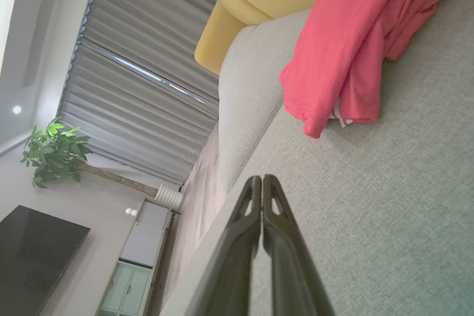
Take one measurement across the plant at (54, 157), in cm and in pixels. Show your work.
Physical span ~ 71.4 cm
Edge pixels: (43, 188), (64, 131)
Span in pixels = sqrt((64 - 43)**2 + (188 - 131)**2) = 61 px
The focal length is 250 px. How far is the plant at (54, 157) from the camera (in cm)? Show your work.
Distance from the camera = focal length * physical span / span in pixels = 250 * 71.4 / 61 = 292.6 cm
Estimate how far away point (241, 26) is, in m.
2.49
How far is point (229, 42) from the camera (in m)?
2.57
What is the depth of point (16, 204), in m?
2.55
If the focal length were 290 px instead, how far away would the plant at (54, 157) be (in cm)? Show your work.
Distance from the camera = focal length * physical span / span in pixels = 290 * 71.4 / 61 = 339.4 cm
